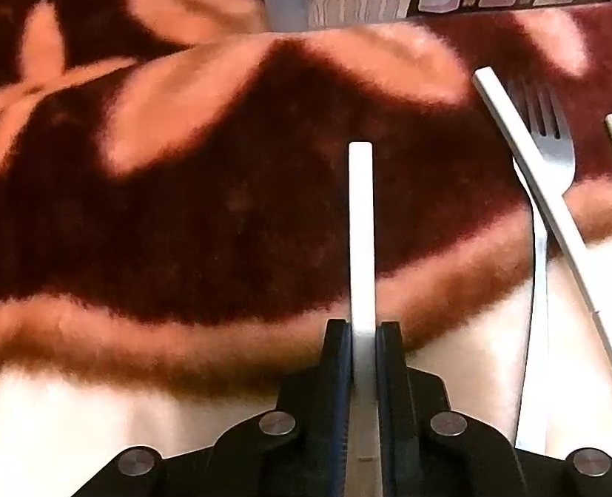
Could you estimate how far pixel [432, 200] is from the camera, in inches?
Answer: Roughly 5.5in from the viewpoint.
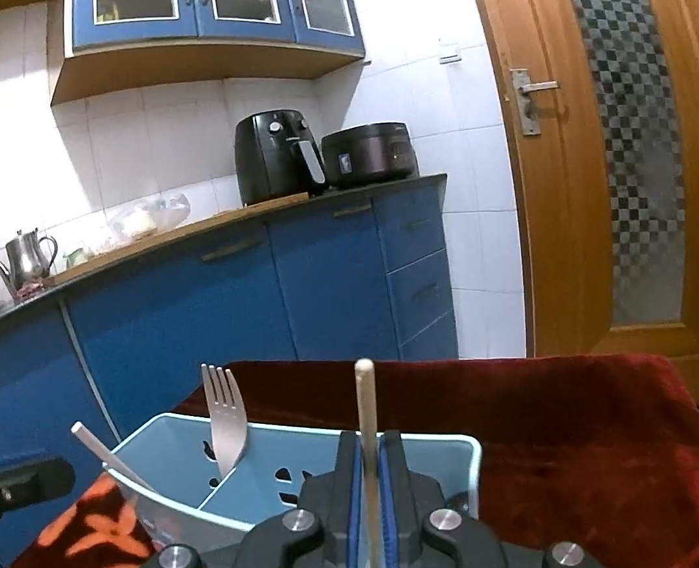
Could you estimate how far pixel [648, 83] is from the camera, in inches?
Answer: Roughly 29.3in from the viewpoint.
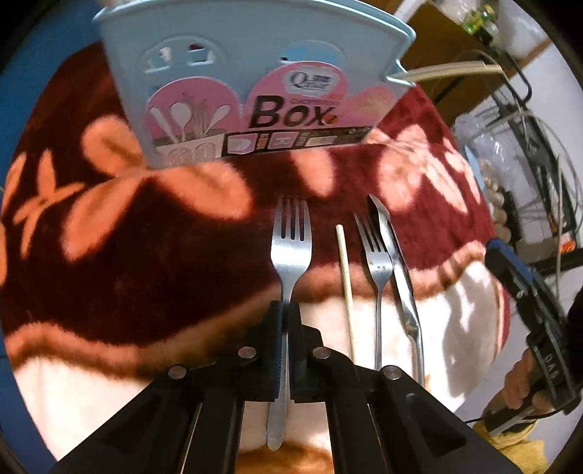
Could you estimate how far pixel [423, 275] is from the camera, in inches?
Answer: Roughly 6.2in from the viewpoint.
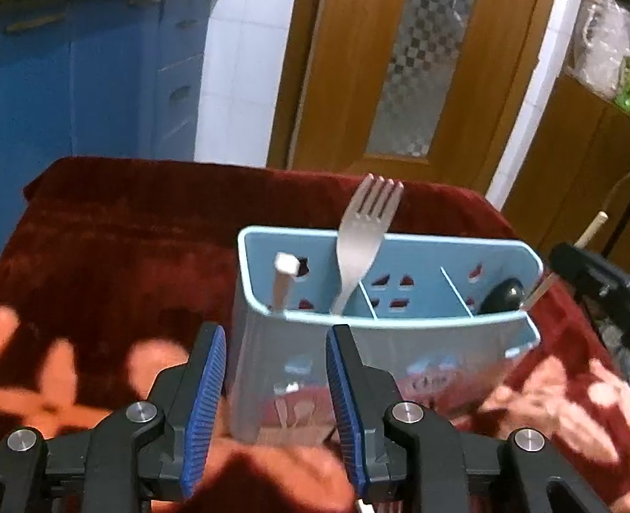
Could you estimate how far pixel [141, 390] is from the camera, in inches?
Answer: Roughly 9.4in from the viewpoint.
